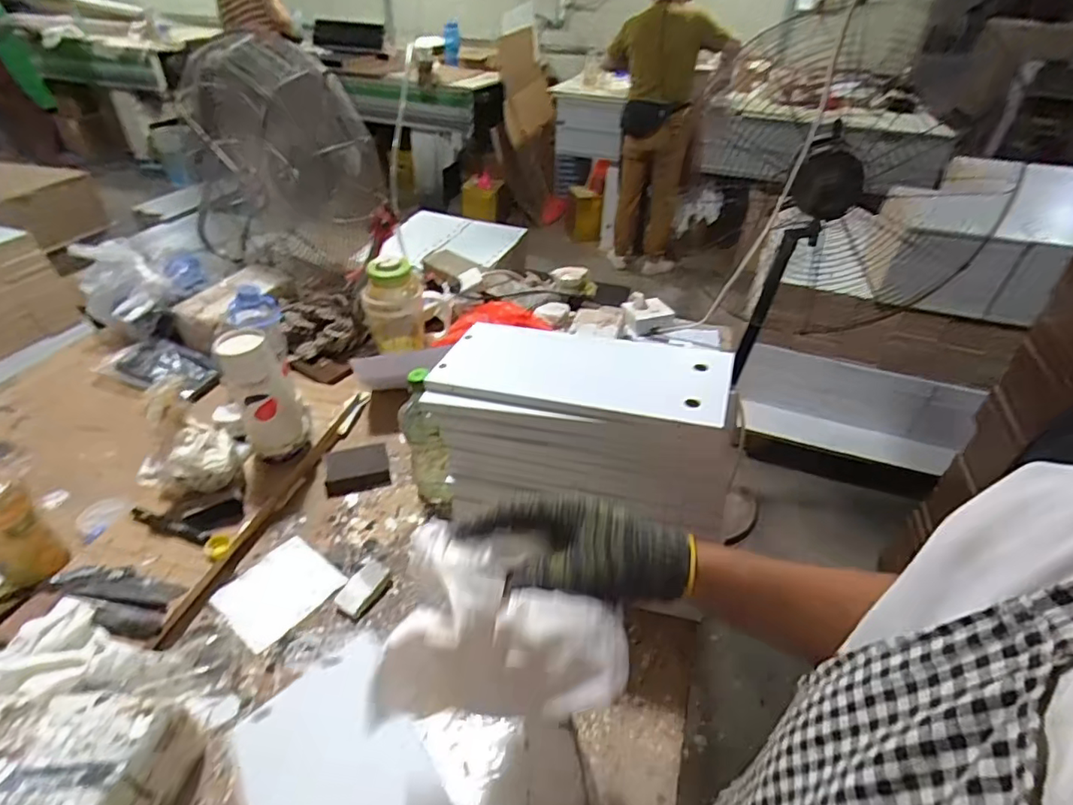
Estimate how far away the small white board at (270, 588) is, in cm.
72.0
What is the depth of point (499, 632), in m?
0.325
